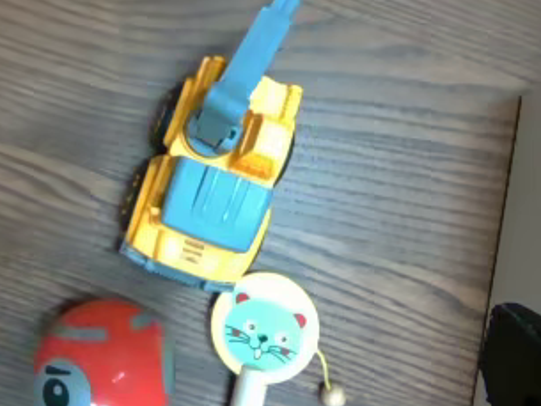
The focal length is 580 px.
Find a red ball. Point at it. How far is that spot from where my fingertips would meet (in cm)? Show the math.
Where the fingertips would meet: at (202, 322), depth ≈ 9.5 cm
Red ball: at (103, 359), depth ≈ 22.0 cm
Ahead = object depth − fingertip depth = 22.0 − 9.5 = 12.5 cm
Right of the fingertips ≈ -3.9 cm
Down from the fingertips ≈ 5.8 cm
Distance = √(ahead² + right² + down²) = √(12.5² + (-3.9)² + 5.8²) = 14.3 cm
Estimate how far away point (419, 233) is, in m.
0.306
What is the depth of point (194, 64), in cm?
30.4
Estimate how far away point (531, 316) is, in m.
0.085
